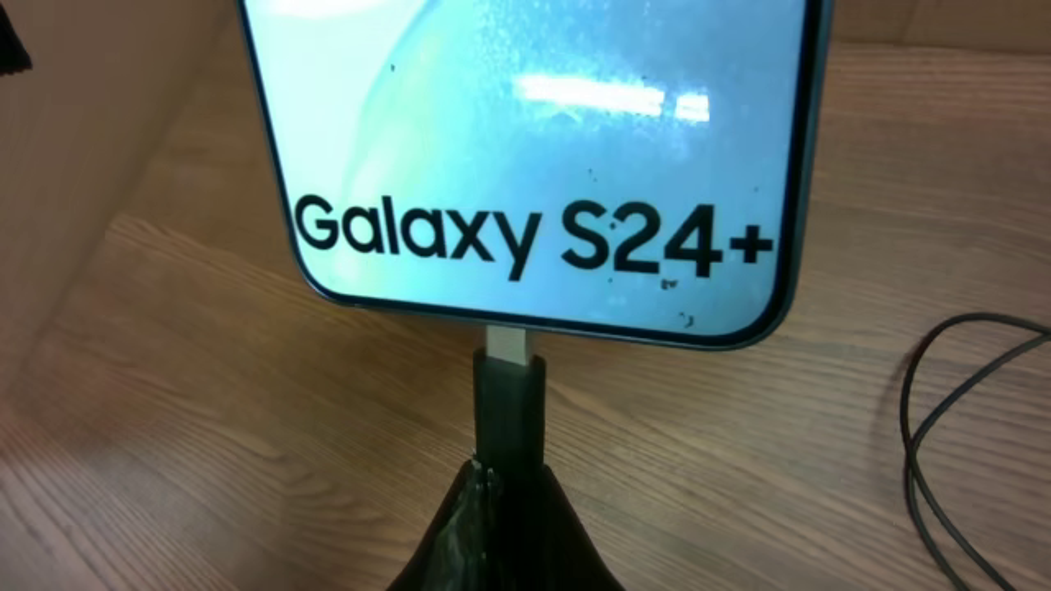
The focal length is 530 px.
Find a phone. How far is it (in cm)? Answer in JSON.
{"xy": [542, 153], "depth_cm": 6.5}
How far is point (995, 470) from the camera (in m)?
0.338
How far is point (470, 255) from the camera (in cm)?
7.4
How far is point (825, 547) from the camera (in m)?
0.354
